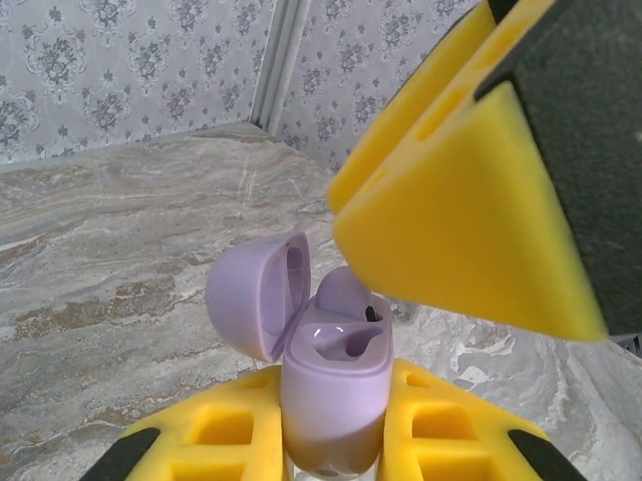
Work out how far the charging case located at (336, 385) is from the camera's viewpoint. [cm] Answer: 6.1
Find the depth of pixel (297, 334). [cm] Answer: 7.2
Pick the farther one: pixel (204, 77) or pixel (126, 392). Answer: pixel (204, 77)
